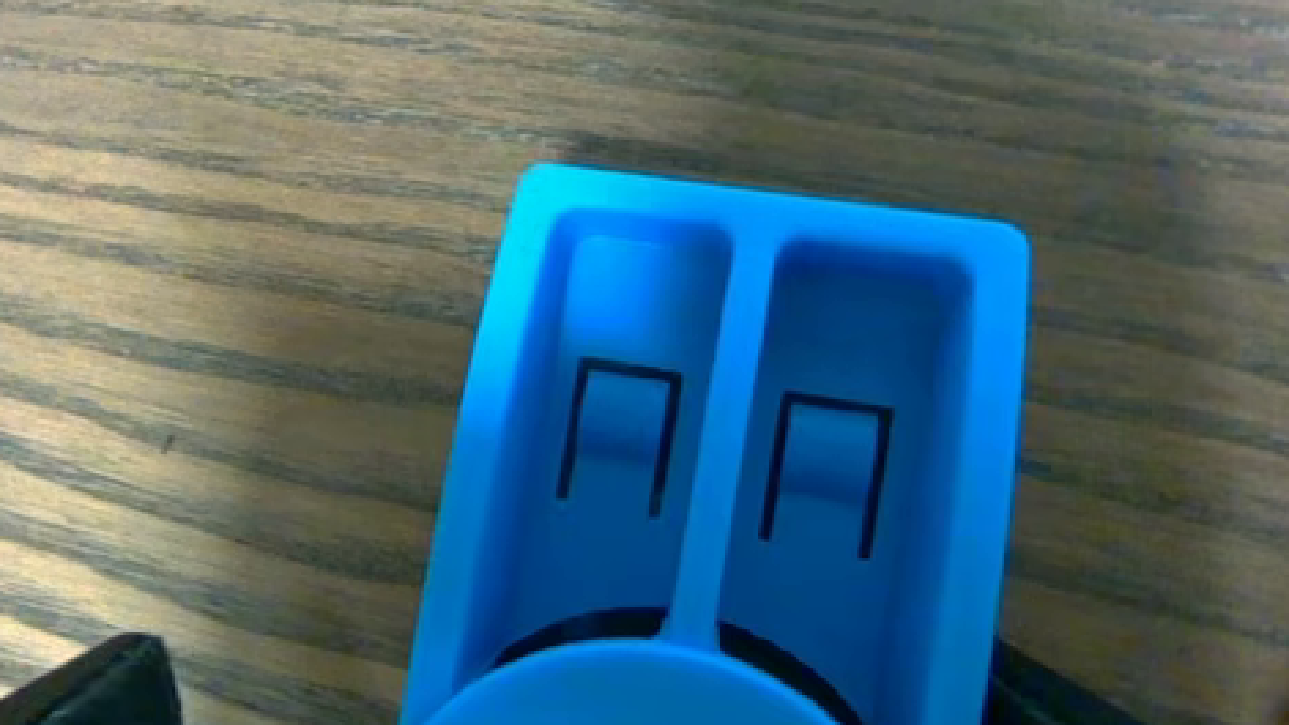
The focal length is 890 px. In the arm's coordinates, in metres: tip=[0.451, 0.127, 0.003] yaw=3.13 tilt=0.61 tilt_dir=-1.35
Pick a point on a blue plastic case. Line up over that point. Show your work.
Blue plastic case: pixel (712, 595)
Going straight down, the gripper lands at: (543, 688)
Error right in the image ≈ 0.018 m
Error up in the image ≈ 0.012 m
Image right, in the arm's axes = (cos(yaw), sin(yaw)) = (cos(3.13), sin(3.13)) = (-1.000, 0.012)
Image up, in the arm's axes = (-sin(yaw), cos(yaw)) = (-0.012, -1.000)
Move = error right × image right + error up × image up = 0.018 × (-1.000, 0.012) + 0.012 × (-0.012, -1.000) = (-0.018, -0.012) m
Goal = tip + move = (0.451, 0.127) + (-0.018, -0.012) = (0.433, 0.115) m
Length of the move = √((-0.018)² + (-0.012)²) = 0.022 m
Lined up before the move (within 0.02 m)? 0.022 ≥ 0.02, so no
